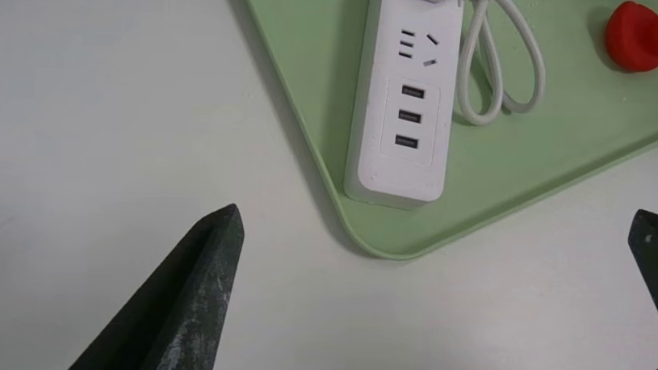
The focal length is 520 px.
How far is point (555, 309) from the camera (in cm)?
33.3
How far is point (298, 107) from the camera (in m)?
0.28
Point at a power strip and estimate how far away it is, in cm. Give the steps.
Location: (410, 44)
Opposite edges: (360, 73), (454, 85)
Apparent span = sqrt((454 - 360)^2 + (85 - 73)^2) = 95 px
Real span ≈ 5.1 cm
Distance from the camera = focal length * real span / apparent span = 520 * 5.1 / 95 = 27.9 cm
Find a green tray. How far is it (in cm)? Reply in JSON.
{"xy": [611, 112], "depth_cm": 35.8}
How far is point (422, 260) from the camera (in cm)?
30.7
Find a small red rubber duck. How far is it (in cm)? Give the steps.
Location: (647, 35)
Opposite edges: (638, 71), (653, 11)
Apparent span = sqrt((653 - 638)^2 + (71 - 11)^2) = 62 px
Real span ≈ 4.1 cm
Distance from the camera = focal length * real span / apparent span = 520 * 4.1 / 62 = 34.4 cm
